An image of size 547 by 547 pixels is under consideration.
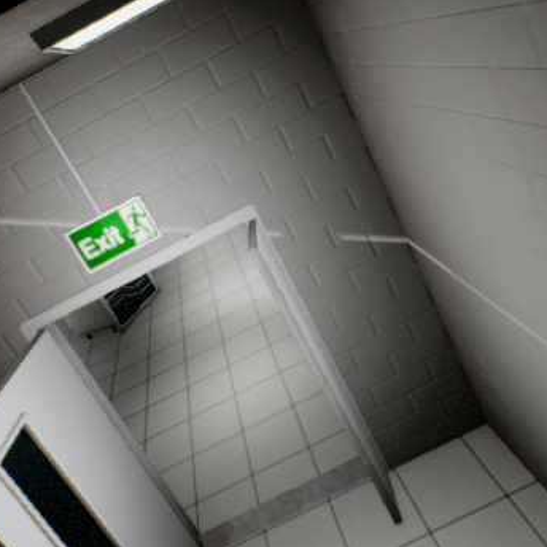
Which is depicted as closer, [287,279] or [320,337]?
[287,279]

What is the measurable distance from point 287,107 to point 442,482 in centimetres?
259

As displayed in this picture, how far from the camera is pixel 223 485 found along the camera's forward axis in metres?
4.37

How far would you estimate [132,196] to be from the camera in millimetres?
2745

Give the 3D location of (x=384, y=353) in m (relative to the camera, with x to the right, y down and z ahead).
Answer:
(0.68, 0.48, 3.50)

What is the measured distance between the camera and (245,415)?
4925mm

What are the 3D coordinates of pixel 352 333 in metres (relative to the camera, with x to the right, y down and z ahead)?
(0.47, 0.35, 3.40)

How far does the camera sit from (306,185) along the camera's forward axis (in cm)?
293

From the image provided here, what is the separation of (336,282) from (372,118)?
3.50 ft

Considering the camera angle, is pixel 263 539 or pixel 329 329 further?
pixel 263 539

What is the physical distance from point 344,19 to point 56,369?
240 centimetres

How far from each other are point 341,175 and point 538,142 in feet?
5.09

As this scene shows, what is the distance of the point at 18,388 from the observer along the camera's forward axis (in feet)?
8.47

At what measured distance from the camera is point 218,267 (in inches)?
311

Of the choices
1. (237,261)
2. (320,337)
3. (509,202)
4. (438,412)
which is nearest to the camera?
(509,202)

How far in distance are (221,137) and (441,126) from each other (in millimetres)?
1219

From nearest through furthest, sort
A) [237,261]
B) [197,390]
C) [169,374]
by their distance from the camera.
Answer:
1. [197,390]
2. [169,374]
3. [237,261]

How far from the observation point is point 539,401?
8.62 feet

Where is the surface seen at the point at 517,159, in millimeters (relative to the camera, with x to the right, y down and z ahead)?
(722, -354, 1600)

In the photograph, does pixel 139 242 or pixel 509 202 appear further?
pixel 139 242

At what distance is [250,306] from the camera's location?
6523 millimetres

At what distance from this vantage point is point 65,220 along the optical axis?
272cm

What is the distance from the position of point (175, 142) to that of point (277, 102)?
1.97 ft
